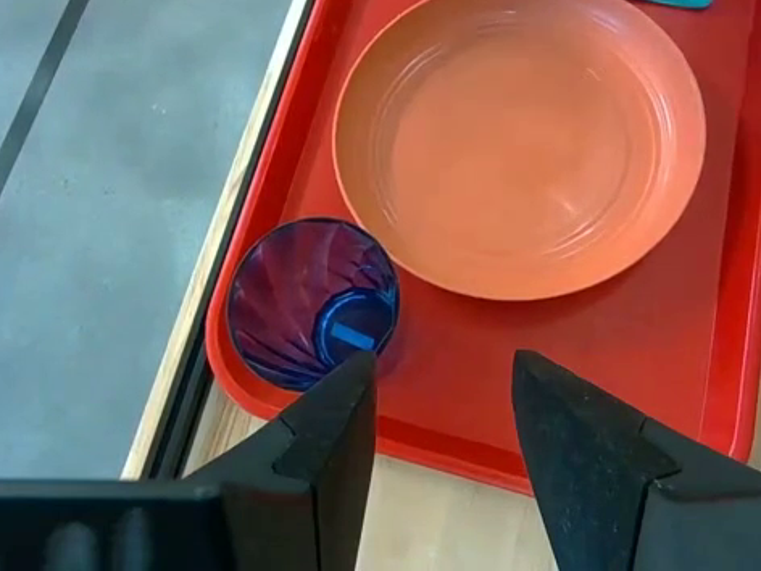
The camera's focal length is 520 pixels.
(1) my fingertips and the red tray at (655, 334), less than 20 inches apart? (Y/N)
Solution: Y
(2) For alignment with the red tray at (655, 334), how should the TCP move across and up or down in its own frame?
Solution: 6.1 inches to the right, 3.6 inches down
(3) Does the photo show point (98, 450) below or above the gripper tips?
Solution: below
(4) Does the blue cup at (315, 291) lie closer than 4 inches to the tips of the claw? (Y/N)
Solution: N
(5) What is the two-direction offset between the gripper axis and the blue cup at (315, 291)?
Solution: 2.7 inches to the left, 2.6 inches down
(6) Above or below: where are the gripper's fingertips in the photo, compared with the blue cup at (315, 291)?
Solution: below
